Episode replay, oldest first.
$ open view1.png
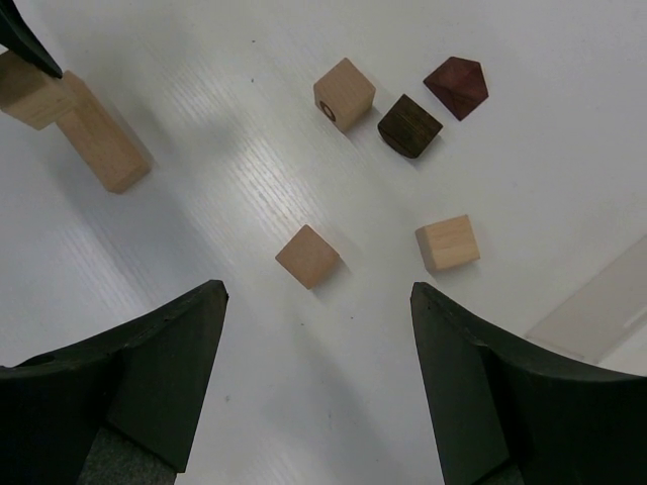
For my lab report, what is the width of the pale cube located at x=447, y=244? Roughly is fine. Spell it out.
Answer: thirty-six millimetres
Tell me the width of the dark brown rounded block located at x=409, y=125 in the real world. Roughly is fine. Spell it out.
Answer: thirty-six millimetres
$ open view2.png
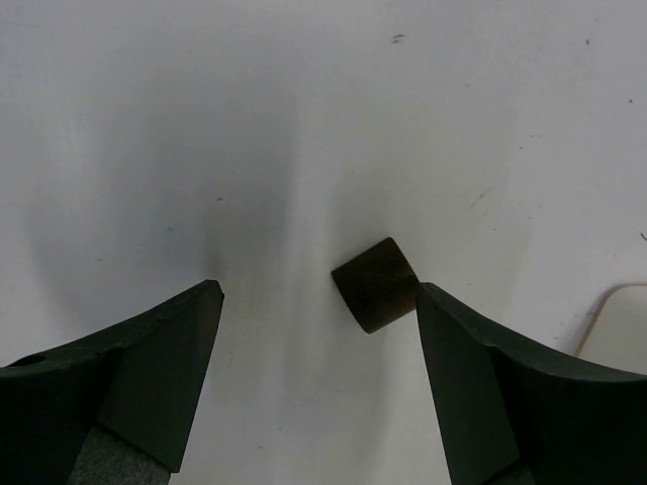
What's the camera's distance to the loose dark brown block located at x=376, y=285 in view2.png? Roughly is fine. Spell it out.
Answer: one hundred sixty-six millimetres
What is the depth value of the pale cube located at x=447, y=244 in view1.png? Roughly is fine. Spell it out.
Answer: two hundred fifty-one millimetres
